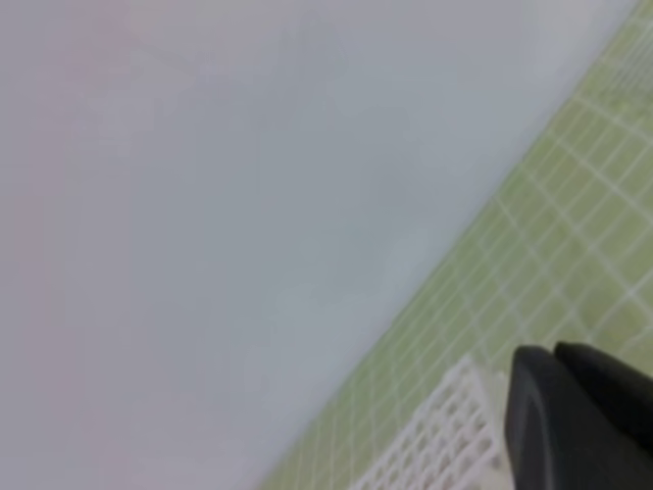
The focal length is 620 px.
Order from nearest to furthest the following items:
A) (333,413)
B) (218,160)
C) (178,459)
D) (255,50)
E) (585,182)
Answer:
(585,182)
(255,50)
(218,160)
(333,413)
(178,459)

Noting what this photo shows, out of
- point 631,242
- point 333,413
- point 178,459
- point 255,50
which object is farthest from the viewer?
point 178,459

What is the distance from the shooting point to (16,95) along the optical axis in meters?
0.700

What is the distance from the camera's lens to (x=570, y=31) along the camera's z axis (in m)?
0.710

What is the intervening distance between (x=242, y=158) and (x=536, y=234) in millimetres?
357

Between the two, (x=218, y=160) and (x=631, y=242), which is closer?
(x=631, y=242)

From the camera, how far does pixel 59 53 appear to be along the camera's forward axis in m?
0.680

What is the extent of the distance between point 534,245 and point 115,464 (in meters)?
0.746

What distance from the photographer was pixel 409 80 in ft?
2.395

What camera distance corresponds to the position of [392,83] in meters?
0.731

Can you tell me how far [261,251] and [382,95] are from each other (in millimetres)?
255

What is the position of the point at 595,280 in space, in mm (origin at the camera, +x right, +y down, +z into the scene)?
(230, 15, 514)

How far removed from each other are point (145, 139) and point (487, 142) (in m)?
0.413

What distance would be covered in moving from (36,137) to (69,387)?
0.388 m

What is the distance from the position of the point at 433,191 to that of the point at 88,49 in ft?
1.433

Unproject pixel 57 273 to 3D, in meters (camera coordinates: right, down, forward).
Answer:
(-0.342, 0.014, 0.828)

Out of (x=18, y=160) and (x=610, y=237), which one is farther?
(x=18, y=160)

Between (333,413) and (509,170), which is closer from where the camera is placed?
(509,170)

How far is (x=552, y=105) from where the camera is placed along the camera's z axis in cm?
74.5

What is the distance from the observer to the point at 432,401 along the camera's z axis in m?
0.647

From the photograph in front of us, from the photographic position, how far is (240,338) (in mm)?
894

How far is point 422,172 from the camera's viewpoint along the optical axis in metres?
0.782

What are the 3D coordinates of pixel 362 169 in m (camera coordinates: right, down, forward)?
(0.059, -0.116, 0.780)
